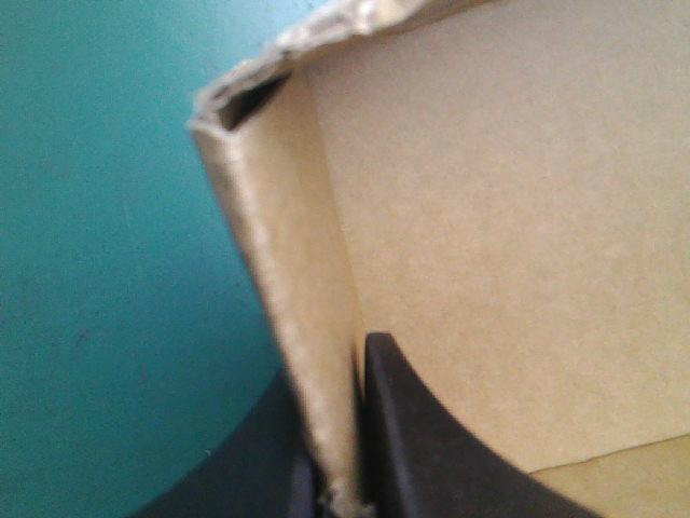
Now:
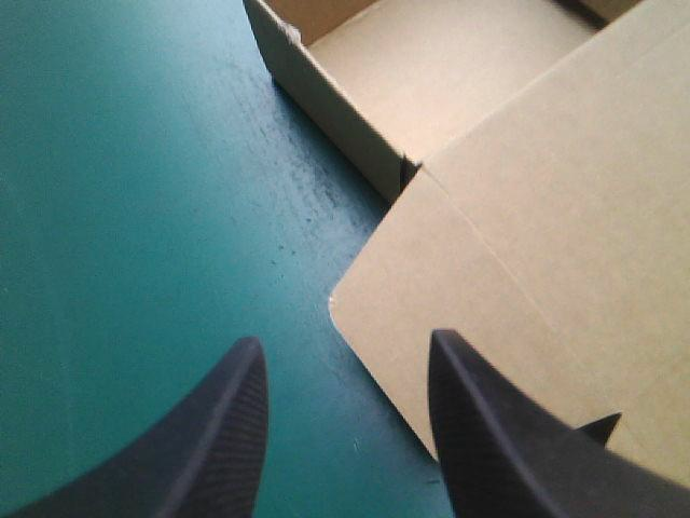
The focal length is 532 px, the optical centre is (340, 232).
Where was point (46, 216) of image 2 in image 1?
out of view
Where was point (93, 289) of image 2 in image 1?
out of view
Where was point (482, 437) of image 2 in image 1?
on the gripper
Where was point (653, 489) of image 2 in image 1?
on the gripper
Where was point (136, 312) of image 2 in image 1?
out of view
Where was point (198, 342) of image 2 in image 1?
out of view
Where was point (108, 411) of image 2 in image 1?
out of view
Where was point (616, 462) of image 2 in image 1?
on the gripper
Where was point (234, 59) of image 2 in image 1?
[188, 48]
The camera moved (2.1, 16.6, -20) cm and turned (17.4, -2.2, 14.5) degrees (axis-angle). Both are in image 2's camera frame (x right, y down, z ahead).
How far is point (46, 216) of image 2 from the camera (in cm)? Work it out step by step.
Match in image 1: out of view, so can't triangulate
Depth by eye ≈ 43.7 cm
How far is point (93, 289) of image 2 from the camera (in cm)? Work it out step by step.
Match in image 1: out of view, so can't triangulate
Depth by eye ≈ 40.5 cm
